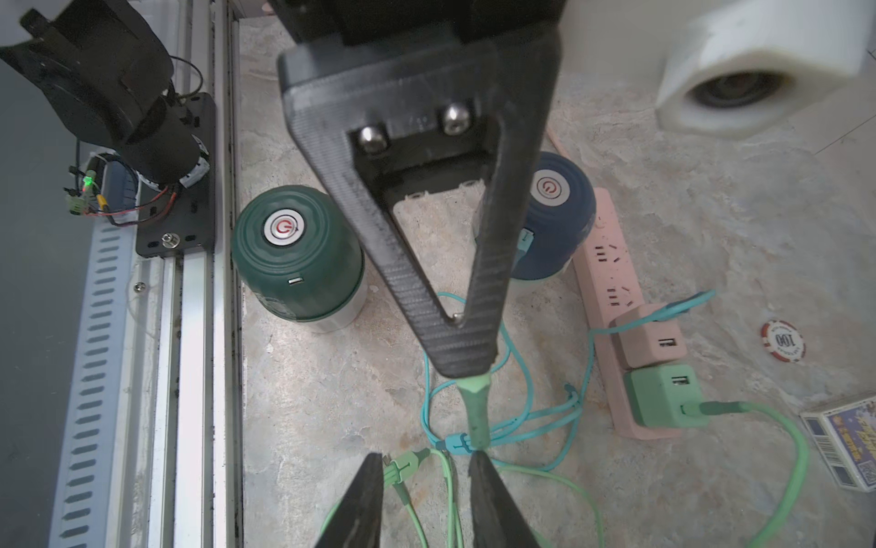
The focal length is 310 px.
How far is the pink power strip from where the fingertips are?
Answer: approx 28.0 cm
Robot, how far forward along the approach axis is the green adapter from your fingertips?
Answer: 10.9 cm forward.
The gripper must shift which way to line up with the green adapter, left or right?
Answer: My answer: right.
